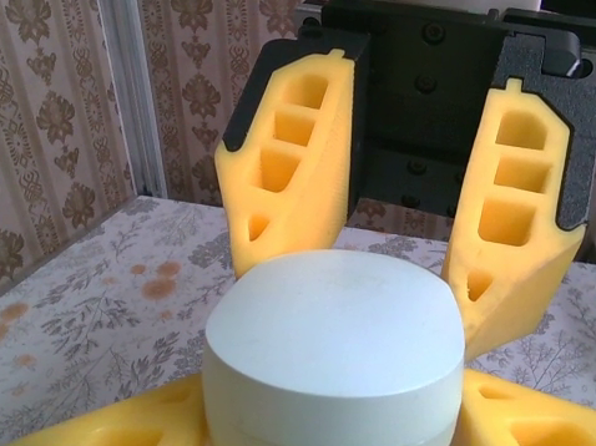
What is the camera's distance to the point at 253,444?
65 mm

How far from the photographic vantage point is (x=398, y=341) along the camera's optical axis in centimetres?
7.0

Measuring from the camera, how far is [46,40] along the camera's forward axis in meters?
0.649

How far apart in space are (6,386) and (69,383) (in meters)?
0.057

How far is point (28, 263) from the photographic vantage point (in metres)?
0.678

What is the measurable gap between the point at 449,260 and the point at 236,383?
5.2cm

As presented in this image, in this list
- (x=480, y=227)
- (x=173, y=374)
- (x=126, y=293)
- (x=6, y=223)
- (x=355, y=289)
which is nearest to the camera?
(x=355, y=289)

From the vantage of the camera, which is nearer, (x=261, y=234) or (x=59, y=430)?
(x=59, y=430)

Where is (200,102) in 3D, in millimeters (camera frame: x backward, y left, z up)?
(-782, 155, 192)

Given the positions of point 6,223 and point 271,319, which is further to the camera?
point 6,223

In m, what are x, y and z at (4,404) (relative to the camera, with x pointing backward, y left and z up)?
(-0.458, 0.268, -0.166)

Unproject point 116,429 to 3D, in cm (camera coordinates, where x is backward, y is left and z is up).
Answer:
(-7.1, 2.6, -2.9)

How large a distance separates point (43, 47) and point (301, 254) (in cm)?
68.3

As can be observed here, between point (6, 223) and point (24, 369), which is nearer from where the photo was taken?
point (24, 369)

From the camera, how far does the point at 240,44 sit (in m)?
0.712

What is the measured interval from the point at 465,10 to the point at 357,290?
0.318 ft

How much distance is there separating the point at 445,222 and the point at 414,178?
1.980ft

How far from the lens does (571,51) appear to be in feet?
0.371

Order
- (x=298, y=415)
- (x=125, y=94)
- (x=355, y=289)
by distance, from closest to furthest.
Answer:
(x=298, y=415) → (x=355, y=289) → (x=125, y=94)

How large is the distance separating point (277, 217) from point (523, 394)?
0.190 feet

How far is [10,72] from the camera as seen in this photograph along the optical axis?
607 millimetres

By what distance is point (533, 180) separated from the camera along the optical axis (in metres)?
0.103

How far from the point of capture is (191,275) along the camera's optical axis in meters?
0.626
